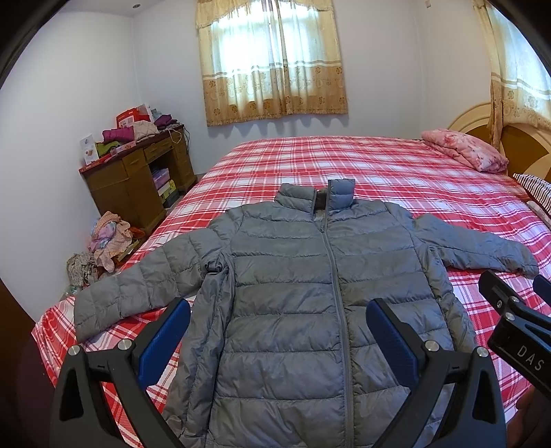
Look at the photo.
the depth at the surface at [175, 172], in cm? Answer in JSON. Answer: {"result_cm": 201.0}
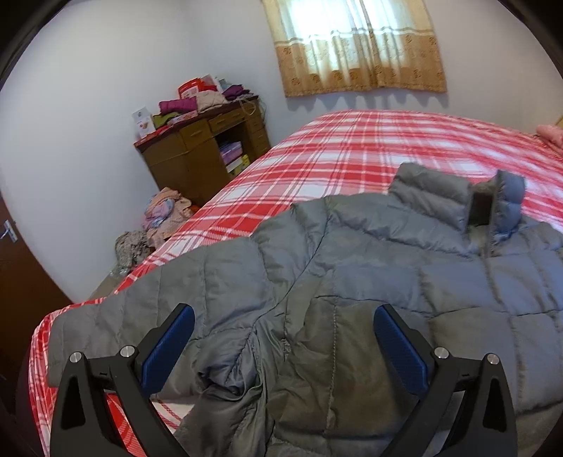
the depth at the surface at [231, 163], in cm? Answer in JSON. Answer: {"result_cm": 172.8}
